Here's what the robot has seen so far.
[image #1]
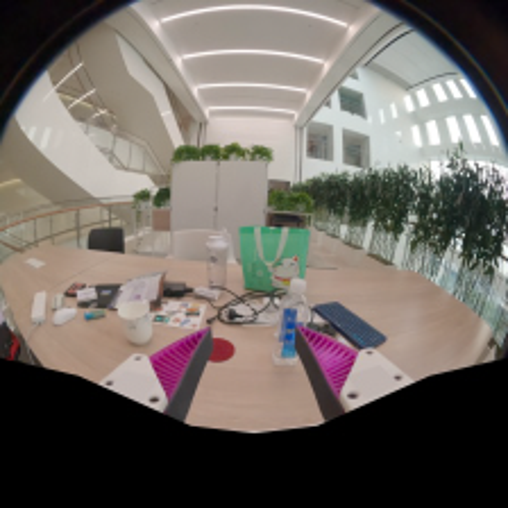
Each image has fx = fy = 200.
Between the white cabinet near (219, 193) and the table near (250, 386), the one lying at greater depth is the white cabinet.
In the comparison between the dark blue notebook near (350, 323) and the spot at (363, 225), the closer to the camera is the dark blue notebook near (350, 323).
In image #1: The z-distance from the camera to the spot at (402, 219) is 2.25 m.
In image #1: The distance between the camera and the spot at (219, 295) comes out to 0.72 m.
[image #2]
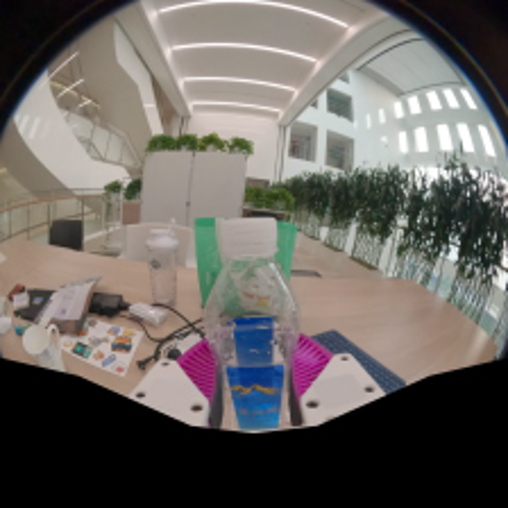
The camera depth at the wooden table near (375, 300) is 0.71 m.
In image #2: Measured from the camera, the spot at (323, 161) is 5.65 m away.
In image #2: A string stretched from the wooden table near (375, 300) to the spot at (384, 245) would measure 2.20 m.
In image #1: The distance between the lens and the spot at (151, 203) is 3.03 m.
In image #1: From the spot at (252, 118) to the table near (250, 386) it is 8.16 m.
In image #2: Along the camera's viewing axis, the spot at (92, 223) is 3.49 m out.
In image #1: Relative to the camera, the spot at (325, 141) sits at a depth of 5.82 m.
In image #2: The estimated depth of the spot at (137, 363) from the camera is 0.28 m.
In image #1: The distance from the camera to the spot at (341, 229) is 4.12 m.
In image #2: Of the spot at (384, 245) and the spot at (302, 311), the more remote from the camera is the spot at (384, 245).
